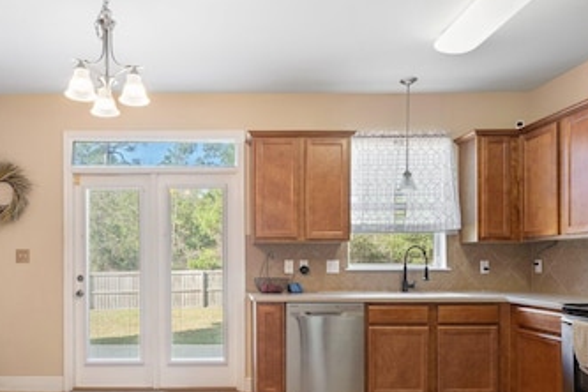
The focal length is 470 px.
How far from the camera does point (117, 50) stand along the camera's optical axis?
3.45 m

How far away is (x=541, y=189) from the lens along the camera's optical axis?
162 inches

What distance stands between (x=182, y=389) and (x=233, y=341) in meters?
0.64

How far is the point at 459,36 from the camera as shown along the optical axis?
11.1 feet

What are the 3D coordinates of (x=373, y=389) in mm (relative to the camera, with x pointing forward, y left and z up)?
(3712, -602, -1533)

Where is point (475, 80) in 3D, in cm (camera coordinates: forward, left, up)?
(453, -148, 94)

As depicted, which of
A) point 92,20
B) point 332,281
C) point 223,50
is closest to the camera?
point 92,20

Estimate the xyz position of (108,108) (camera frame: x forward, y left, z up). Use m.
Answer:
(2.57, 1.04, 0.48)

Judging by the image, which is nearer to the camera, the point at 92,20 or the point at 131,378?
the point at 92,20

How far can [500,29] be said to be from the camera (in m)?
3.62

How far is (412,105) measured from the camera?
471 centimetres

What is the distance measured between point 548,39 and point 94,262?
391cm

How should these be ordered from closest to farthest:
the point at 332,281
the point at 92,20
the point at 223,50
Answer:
the point at 92,20
the point at 223,50
the point at 332,281

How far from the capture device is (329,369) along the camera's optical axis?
12.0 ft

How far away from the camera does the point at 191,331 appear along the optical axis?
13.4ft

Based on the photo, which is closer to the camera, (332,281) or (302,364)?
(302,364)

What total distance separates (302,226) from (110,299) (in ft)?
6.07

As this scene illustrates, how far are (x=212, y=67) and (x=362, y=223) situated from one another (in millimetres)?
1852

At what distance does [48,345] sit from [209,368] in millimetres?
1487

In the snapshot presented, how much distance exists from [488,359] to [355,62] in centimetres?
253

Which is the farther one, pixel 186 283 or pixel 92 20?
pixel 186 283

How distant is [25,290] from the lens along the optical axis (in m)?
3.90

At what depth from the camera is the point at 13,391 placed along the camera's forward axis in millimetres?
3721
